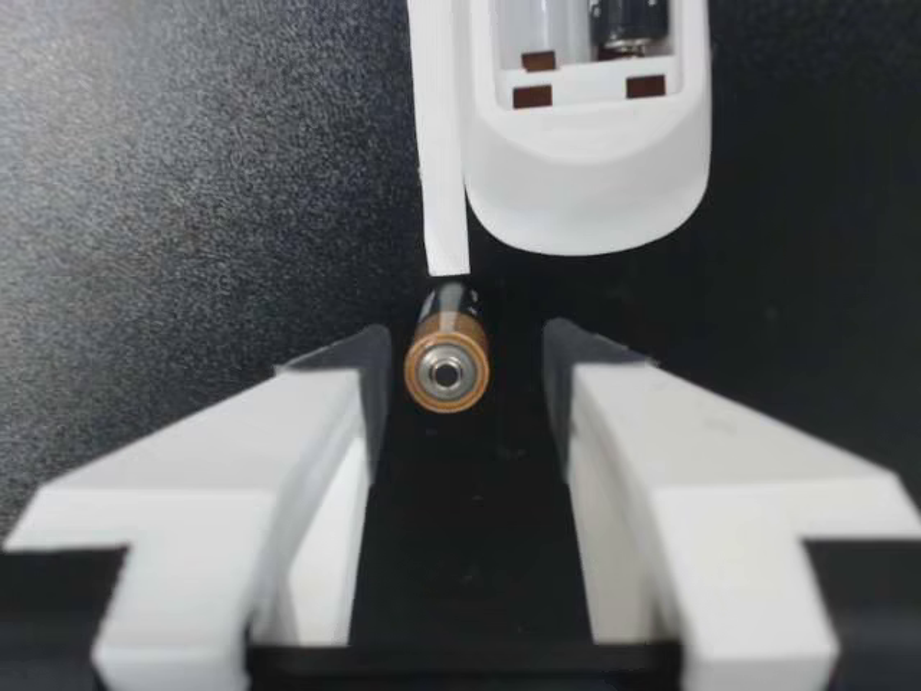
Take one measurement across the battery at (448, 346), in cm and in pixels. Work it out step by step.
Actual span ≈ 1.3 cm
Opposite edges: (410, 346), (487, 346)
Span in the image = 487 − 410 = 77 px
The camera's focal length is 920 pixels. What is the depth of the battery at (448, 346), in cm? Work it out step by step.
Distance from the camera = focal length × actual span / span in the image = 920 × 1.3 / 77 = 15.5 cm
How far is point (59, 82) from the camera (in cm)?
18.6
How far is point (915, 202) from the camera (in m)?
0.189
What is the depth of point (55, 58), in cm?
18.5
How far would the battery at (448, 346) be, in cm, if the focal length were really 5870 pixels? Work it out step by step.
Distance from the camera = focal length × actual span / span in the image = 5870 × 1.3 / 77 = 99.1 cm
